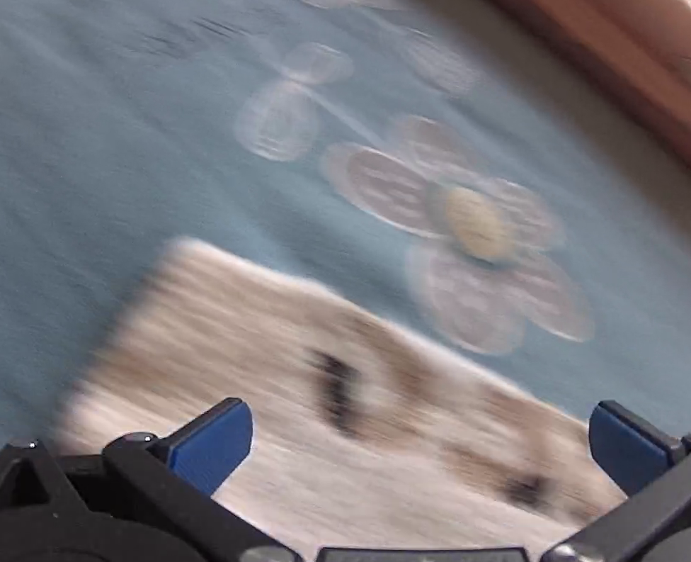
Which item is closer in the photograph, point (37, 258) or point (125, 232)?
point (37, 258)

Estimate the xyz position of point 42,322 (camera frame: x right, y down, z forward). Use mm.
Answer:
(-108, 14, 164)

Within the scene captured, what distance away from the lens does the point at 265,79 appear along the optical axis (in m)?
0.30

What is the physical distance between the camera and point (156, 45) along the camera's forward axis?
0.28 meters

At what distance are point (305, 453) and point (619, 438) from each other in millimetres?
100

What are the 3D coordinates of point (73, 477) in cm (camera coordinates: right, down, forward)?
(-5.2, 3.6, 8.5)

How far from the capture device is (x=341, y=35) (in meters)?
0.38

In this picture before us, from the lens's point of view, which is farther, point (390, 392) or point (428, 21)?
point (428, 21)

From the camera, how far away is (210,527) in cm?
7.1

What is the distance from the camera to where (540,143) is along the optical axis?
41.9 cm

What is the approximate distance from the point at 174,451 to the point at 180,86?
222 millimetres

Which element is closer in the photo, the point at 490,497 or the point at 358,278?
the point at 490,497

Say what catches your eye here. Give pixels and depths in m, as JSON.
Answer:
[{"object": "sleeve cuff", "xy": [171, 310], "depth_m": 0.176}]

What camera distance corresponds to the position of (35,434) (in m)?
0.14

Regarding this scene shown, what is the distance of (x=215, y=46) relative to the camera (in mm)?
301

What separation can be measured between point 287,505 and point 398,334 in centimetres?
8.8

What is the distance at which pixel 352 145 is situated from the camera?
0.30 m

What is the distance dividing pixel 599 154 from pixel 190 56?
398mm
